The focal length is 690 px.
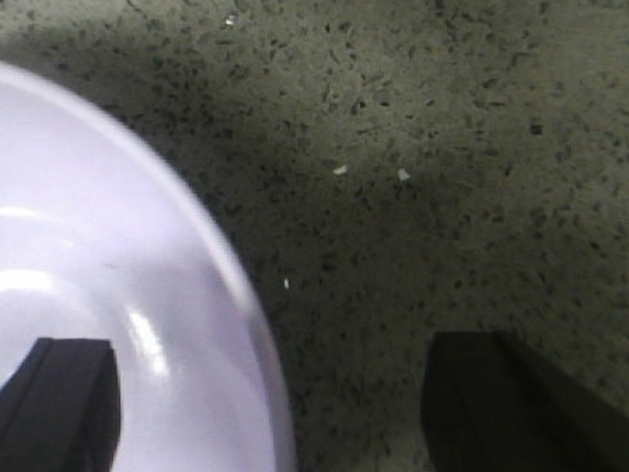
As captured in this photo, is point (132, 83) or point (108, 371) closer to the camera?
point (108, 371)

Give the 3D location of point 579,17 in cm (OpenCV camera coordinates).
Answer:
(5.8, -4.8, 15.4)

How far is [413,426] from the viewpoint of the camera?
0.158 metres

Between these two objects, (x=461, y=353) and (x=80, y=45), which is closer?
(x=461, y=353)

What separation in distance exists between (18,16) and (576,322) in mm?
145

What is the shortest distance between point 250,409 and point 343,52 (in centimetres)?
8.0

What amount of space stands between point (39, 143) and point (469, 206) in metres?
0.090

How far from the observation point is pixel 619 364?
0.154m

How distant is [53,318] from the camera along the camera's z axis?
0.490 feet

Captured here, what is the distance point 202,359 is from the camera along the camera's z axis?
14.1 centimetres

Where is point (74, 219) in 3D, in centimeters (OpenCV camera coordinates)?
(-4.8, -0.3, 13.9)

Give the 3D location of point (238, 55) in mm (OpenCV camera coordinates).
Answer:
(-17, -42, 158)

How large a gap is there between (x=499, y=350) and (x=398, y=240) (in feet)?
0.177

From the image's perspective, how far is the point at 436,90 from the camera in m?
0.155

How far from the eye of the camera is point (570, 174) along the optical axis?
0.506ft

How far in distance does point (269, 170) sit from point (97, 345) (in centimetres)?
6.5

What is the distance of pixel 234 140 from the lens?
15.8 centimetres

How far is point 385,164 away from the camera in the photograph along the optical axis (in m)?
0.156

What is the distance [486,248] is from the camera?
0.155 meters

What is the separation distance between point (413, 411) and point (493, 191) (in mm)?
52

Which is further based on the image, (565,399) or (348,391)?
(348,391)
